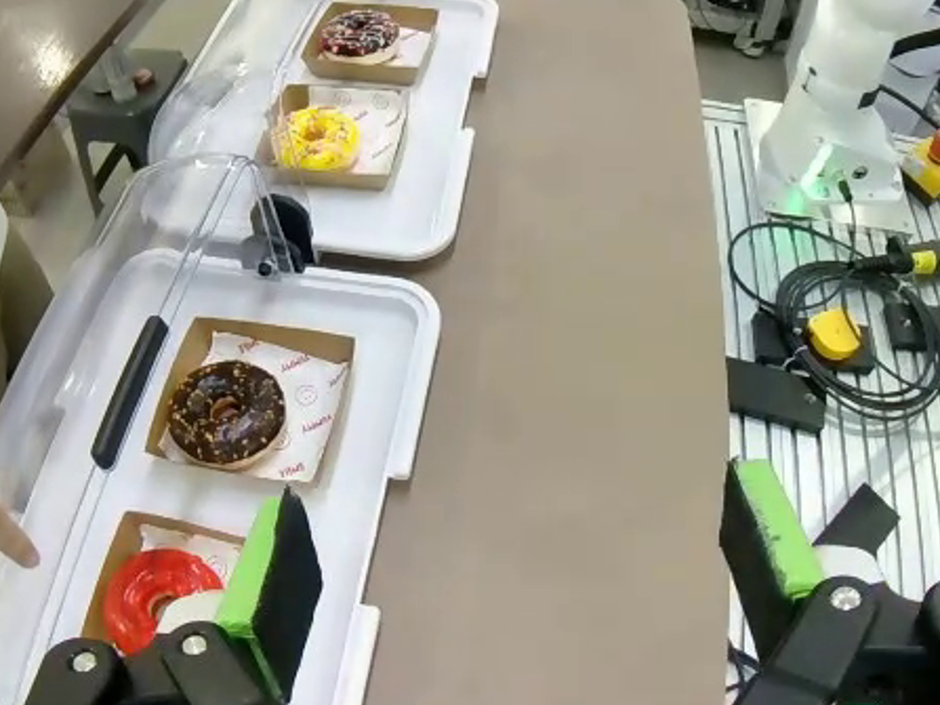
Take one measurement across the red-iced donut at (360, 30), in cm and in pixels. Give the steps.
Actual span: about 9.3 cm
Opposite edges: (320, 33), (398, 33)
Span in the image = 398 - 320 = 78 px
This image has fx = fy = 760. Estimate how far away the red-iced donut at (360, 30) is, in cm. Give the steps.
Depth = focal length * actual span / span in the image = 760 * 9.3 / 78 = 90.6 cm
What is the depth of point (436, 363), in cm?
63.3
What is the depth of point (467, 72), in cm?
85.5
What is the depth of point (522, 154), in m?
0.79
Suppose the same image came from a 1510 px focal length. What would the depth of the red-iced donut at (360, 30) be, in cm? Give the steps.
Depth = focal length * actual span / span in the image = 1510 * 9.3 / 78 = 180.0 cm
